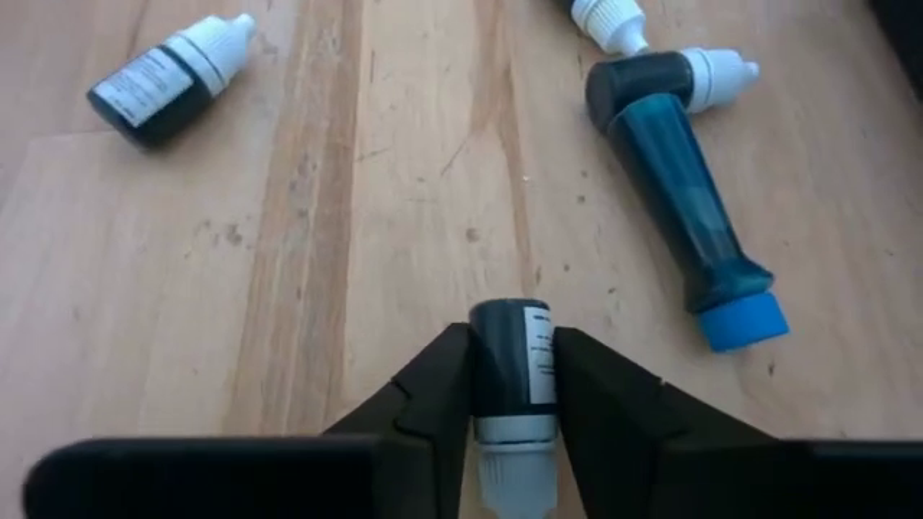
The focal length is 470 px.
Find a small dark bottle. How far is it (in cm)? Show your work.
Location: (159, 92)
Endpoints: (113, 125), (252, 32)
Size in pixels = sqrt((252 - 113)**2 + (125 - 32)**2) = 167 px
Physical size ~ 4.7 cm
Distance = focal length * physical size / size in pixels = 470 * 4.7 / 167 = 13.2 cm
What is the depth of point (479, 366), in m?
0.095
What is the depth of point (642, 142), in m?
0.117
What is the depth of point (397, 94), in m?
0.142
